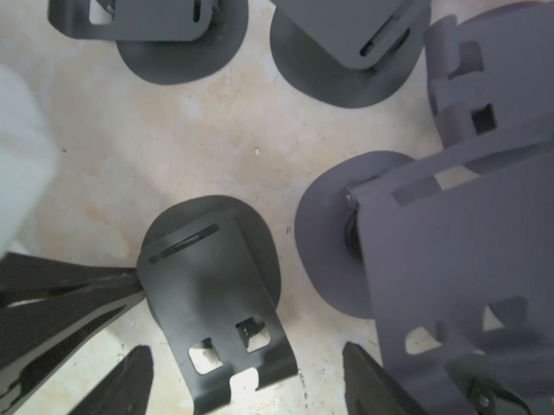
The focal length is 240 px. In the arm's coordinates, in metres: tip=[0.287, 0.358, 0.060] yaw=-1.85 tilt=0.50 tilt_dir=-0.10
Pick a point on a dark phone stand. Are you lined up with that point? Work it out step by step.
Dark phone stand: pixel (207, 275)
Spot straight below the gripper: (255, 321)
Gap right in the picture ~ -0.025 m
Gap up in the picture ~ 0.021 m
Picture right, in the arm's axes = (cos(yaw), sin(yaw)) = (cos(-1.85), sin(-1.85)) = (-0.276, -0.961)
Picture up, in the arm's axes = (-sin(yaw), cos(yaw)) = (0.961, -0.276)
Move = gap right * picture right + gap up * picture up = -0.025 * (-0.276, -0.961) + 0.021 * (0.961, -0.276) = (0.027, 0.018) m
Goal = tip + move = (0.287, 0.358) + (0.027, 0.018) = (0.314, 0.376) m
Distance to move = sqrt(0.027**2 + 0.018**2) = 0.032 m
Lined up (within 0.02 m)? 0.032 >= 0.02, so no
